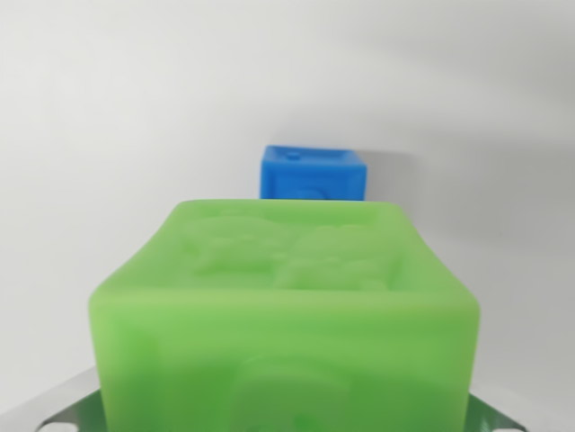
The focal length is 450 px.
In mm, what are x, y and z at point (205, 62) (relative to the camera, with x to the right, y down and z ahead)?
(-51, -89, 262)

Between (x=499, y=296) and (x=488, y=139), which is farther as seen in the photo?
(x=499, y=296)

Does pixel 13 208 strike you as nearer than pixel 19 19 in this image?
No

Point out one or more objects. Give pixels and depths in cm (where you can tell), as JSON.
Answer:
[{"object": "translucent green cube", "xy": [287, 306]}, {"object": "smaller-looking blue cube", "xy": [313, 173], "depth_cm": 22.9}, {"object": "plain white tabletop", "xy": [108, 135], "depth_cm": 27.3}]

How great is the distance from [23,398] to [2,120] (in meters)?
0.19

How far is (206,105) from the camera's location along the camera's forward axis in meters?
0.27

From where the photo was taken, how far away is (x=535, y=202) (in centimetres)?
28.5

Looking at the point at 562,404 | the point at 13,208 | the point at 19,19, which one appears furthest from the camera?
the point at 562,404

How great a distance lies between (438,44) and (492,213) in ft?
0.35

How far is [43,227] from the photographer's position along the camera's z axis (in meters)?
0.29

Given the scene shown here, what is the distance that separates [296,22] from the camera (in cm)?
25.6

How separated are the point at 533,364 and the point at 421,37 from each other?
23.0 cm

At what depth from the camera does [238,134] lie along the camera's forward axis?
0.27 meters

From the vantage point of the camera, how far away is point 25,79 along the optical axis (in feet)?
0.87

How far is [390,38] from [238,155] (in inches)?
4.34

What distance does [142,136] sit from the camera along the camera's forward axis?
27.3 cm

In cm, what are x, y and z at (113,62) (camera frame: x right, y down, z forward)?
(-10.3, -8.8, 26.2)

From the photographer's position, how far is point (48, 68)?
0.26m
